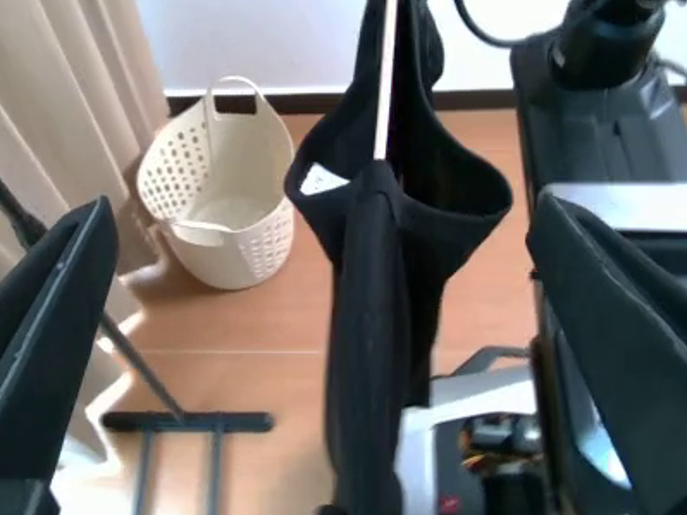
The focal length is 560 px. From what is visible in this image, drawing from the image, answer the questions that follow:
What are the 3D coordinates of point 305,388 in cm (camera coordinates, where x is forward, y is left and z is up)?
(139.7, 9.7, -32.3)

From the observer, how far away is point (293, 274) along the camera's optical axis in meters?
1.564

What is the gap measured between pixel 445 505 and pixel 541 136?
2.231 feet

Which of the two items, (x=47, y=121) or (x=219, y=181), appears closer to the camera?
(x=47, y=121)

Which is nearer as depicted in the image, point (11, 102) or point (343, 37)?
point (11, 102)

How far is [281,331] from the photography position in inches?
58.12

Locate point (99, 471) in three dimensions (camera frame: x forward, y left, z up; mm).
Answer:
(1285, 577, -504)

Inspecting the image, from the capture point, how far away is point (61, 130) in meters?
1.011

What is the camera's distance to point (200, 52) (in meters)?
1.689

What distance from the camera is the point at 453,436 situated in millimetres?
1049

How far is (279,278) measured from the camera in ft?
5.115

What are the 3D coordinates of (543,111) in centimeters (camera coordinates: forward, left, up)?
(59.6, -20.3, 15.1)

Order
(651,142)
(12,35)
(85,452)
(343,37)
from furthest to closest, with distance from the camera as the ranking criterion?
1. (343,37)
2. (85,452)
3. (12,35)
4. (651,142)

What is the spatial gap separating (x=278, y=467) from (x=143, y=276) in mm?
651

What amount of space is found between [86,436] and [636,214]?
115.5cm

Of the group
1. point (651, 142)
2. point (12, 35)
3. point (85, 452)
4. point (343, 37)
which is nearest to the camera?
point (651, 142)

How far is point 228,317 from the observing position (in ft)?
4.923

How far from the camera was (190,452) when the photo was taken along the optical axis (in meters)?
1.315

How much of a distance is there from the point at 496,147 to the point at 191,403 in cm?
115.2

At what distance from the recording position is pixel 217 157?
153.7cm

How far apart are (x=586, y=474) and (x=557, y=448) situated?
0.107ft

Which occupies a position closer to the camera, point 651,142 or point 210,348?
point 651,142

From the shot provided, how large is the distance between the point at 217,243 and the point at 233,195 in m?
0.406
